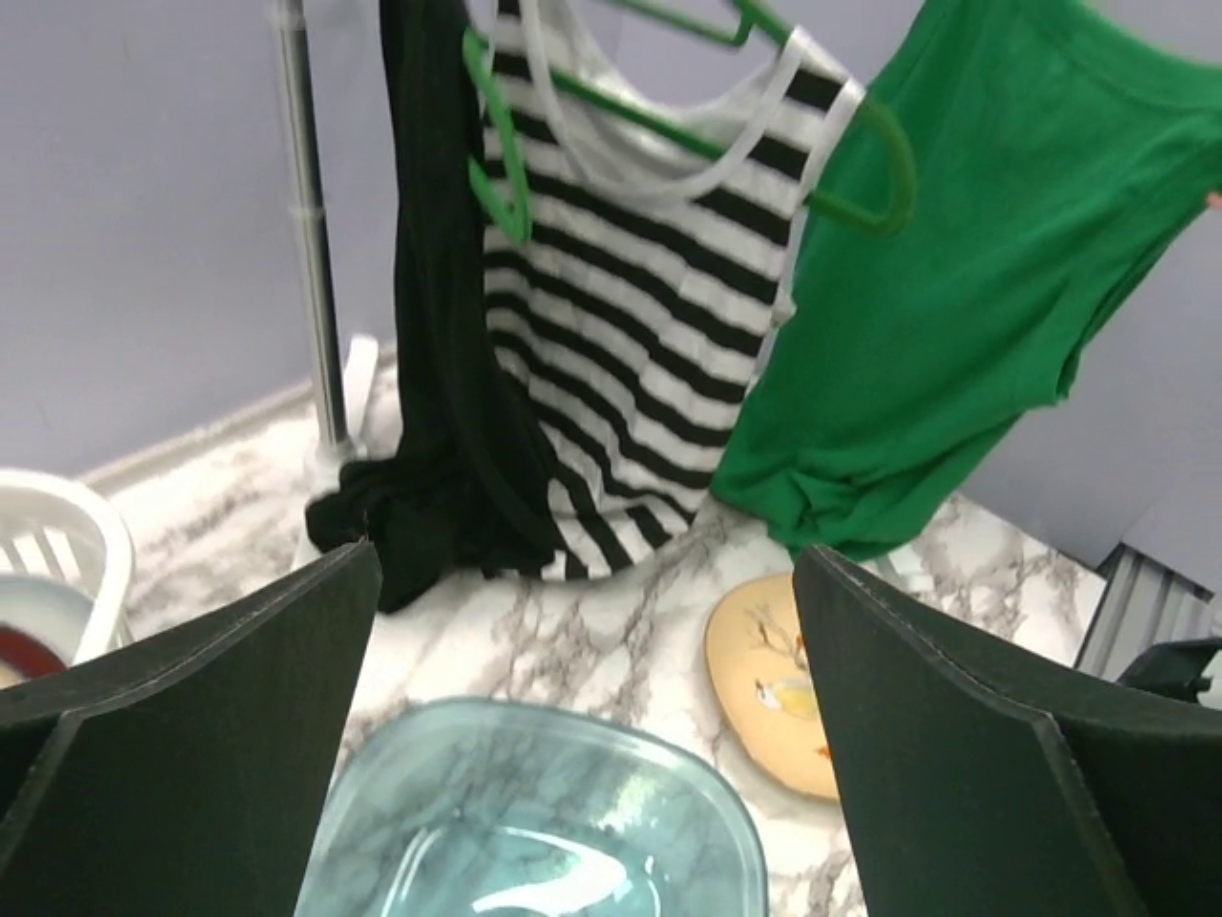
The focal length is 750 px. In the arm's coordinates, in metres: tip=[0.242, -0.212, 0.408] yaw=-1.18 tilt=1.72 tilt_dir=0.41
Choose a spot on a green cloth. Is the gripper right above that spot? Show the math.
Green cloth: at (1066, 142)
Spot straight below the gripper: below the image
Offset right in the image ≈ 0.275 m
Offset up in the image ≈ 0.352 m
Image right, in the arm's axes = (cos(yaw), sin(yaw)) = (cos(-1.18), sin(-1.18)) = (0.381, -0.925)
Image up, in the arm's axes = (-sin(yaw), cos(yaw)) = (0.925, 0.381)
Move = offset right × image right + offset up × image up = 0.275 × (0.381, -0.925) + 0.352 × (0.925, 0.381) = (0.430, -0.120) m
New position = tip + move = (0.242, -0.212) + (0.430, -0.120) = (0.672, -0.332) m
Distance to move = √(0.430² + (-0.120)²) = 0.446 m
Lined up (within 0.02 m)? 0.446 ≥ 0.02, so no
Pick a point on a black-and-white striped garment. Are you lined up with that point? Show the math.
Black-and-white striped garment: at (631, 314)
Spot straight below the gripper: below the image
Offset right in the image ≈ 0.045 m
Offset up in the image ≈ 0.406 m
Image right, in the arm's axes = (cos(yaw), sin(yaw)) = (cos(-1.18), sin(-1.18)) = (0.381, -0.925)
Image up, in the arm's axes = (-sin(yaw), cos(yaw)) = (0.925, 0.381)
Move = offset right × image right + offset up × image up = 0.045 × (0.381, -0.925) + 0.406 × (0.925, 0.381) = (0.393, 0.113) m
New position = tip + move = (0.242, -0.212) + (0.393, 0.113) = (0.635, -0.099) m
Distance to move = √(0.393² + 0.113²) = 0.409 m
Lined up (within 0.02 m)? 0.409 ≥ 0.02, so no
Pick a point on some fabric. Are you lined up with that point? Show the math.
Fabric: at (455, 501)
Spot straight below the gripper: below the image
Offset right in the image ≈ -0.072 m
Offset up in the image ≈ 0.310 m
Image right, in the arm's axes = (cos(yaw), sin(yaw)) = (cos(-1.18), sin(-1.18)) = (0.381, -0.925)
Image up, in the arm's axes = (-sin(yaw), cos(yaw)) = (0.925, 0.381)
Move = offset right × image right + offset up × image up = -0.072 × (0.381, -0.925) + 0.310 × (0.925, 0.381) = (0.259, 0.185) m
New position = tip + move = (0.242, -0.212) + (0.259, 0.185) = (0.501, -0.027) m
Distance to move = √(0.259² + 0.185²) = 0.318 m
Lined up (within 0.02 m)? 0.318 ≥ 0.02, so no
